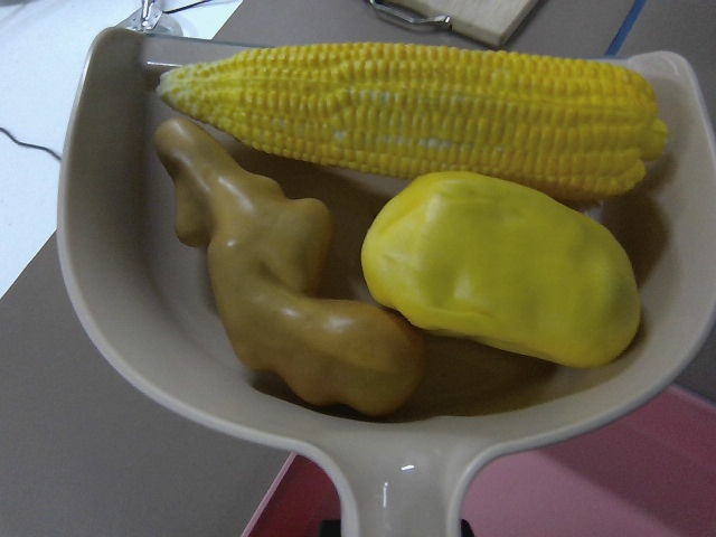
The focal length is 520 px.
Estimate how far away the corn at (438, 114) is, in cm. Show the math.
Physical span ≈ 17.6 cm
Opposite edges: (159, 85), (664, 138)
Apparent span = √((664 - 159)² + (138 - 85)²) = 508 px
Distance from the camera = focal length · physical span / apparent span = 520 · 17.6 / 508 = 18.0 cm
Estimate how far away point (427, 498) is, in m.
0.126
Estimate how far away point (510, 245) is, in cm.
15.3
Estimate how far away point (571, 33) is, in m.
0.509
